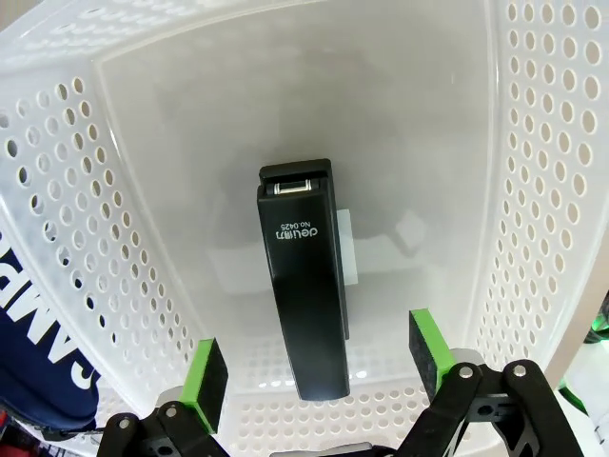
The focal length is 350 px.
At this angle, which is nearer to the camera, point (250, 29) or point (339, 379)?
point (250, 29)

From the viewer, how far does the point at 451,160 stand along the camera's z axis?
155mm

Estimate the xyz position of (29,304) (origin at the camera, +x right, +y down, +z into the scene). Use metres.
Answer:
(-0.166, 0.042, 0.158)

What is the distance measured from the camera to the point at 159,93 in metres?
0.138

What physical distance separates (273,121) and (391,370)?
7.91 inches

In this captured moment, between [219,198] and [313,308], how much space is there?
7.1 cm

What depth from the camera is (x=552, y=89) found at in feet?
0.324

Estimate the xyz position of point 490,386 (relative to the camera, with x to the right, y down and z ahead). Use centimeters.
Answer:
(5.7, 4.7, 8.9)

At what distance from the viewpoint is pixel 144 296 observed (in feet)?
0.552

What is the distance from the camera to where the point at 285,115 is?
14.5 centimetres

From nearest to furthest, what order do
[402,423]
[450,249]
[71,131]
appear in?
[71,131]
[450,249]
[402,423]

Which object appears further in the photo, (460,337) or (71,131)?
(460,337)

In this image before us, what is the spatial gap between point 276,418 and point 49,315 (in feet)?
0.595

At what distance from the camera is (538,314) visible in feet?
0.449

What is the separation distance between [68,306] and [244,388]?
17.8 cm

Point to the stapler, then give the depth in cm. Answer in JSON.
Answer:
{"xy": [306, 284], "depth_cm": 14.0}

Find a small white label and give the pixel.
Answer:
[349, 249]

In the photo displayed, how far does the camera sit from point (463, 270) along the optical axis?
0.192 metres

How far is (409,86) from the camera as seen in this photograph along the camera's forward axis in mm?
137
